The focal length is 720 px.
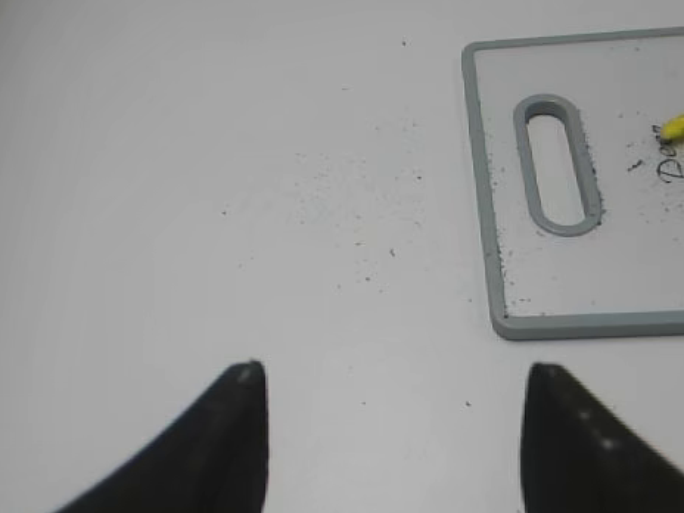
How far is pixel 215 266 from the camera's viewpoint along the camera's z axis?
0.413 m

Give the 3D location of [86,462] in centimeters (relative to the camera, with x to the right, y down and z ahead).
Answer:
(-12.0, 9.7, 35.6)

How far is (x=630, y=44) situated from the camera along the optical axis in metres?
0.470

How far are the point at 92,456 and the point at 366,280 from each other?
15.9 centimetres

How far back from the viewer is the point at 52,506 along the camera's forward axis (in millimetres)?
346

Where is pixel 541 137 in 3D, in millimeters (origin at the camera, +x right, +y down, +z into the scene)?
(122, -73, 435)

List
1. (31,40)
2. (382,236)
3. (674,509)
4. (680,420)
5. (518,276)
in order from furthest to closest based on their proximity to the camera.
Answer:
(31,40)
(382,236)
(518,276)
(680,420)
(674,509)

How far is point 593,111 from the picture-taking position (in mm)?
440

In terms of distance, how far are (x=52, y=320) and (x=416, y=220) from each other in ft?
0.678

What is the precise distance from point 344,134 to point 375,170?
0.037m

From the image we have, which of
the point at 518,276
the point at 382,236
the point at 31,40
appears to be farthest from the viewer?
the point at 31,40

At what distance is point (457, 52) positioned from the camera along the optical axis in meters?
0.492

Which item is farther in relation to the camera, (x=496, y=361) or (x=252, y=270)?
(x=252, y=270)

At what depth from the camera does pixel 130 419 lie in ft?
1.200

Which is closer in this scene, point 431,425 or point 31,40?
point 431,425

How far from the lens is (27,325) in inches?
15.96

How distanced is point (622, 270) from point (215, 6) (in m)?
0.363

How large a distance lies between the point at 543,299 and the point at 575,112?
0.457ft

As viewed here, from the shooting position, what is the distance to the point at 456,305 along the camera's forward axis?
37.8 cm

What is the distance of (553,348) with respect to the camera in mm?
357

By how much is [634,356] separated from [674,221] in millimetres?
84

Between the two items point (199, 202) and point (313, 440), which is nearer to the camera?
point (313, 440)

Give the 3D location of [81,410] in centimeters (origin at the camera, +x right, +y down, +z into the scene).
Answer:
(-12.8, 7.6, 37.2)
